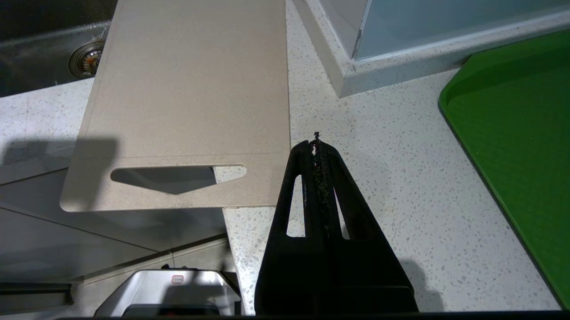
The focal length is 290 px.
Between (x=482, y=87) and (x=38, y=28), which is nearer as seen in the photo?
(x=482, y=87)

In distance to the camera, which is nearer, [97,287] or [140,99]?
[140,99]

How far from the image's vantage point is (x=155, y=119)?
345 mm

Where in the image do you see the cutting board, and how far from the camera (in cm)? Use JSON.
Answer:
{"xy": [191, 89], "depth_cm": 36.4}

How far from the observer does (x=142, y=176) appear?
1.051ft

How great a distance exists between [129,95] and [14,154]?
15.0 cm

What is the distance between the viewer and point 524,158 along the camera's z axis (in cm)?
31.0

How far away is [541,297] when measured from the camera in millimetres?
254

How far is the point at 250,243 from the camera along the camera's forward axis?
0.952 feet

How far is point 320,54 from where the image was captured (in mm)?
376

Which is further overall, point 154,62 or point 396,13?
point 154,62

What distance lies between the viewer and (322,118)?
0.35 metres

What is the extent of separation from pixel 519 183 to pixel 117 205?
0.42 meters

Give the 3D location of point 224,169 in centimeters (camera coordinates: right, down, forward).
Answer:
(-6.9, 0.9, 32.2)

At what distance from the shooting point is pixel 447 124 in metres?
0.34

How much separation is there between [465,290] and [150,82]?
0.42 meters

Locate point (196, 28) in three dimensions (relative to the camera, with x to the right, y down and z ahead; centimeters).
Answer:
(-12.9, -19.3, 41.0)

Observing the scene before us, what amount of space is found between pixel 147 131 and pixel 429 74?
0.36 m
